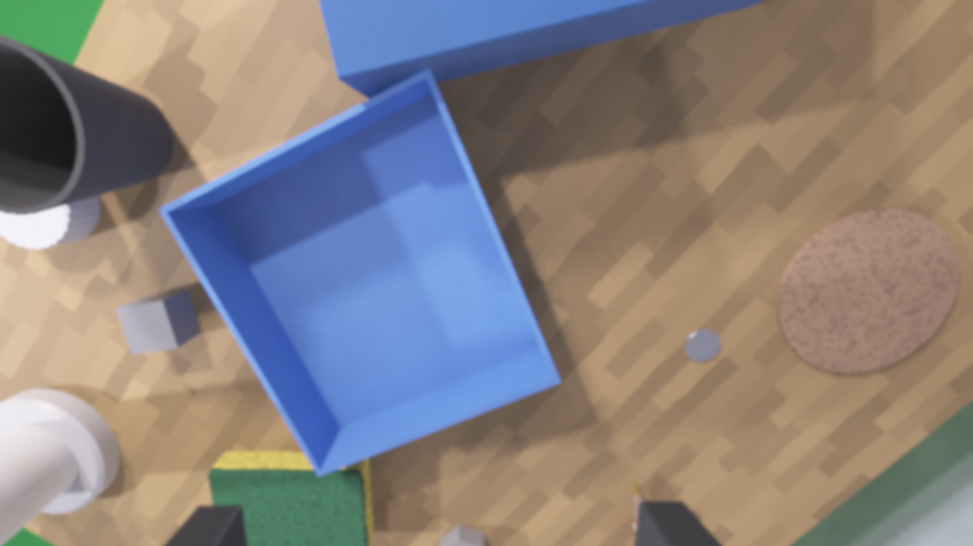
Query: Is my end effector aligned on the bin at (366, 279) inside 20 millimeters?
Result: No.
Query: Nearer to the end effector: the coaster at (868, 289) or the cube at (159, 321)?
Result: The cube.
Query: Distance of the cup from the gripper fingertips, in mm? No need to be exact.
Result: Around 312 millimeters.
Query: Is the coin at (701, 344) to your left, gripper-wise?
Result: No.
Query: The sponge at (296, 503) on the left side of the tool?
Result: Yes.
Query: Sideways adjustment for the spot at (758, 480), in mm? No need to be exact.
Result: Right: 220 millimeters.
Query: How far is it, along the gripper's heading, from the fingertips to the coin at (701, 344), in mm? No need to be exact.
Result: Around 238 millimeters.
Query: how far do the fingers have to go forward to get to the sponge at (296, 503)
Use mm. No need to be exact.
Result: Around 229 millimeters.
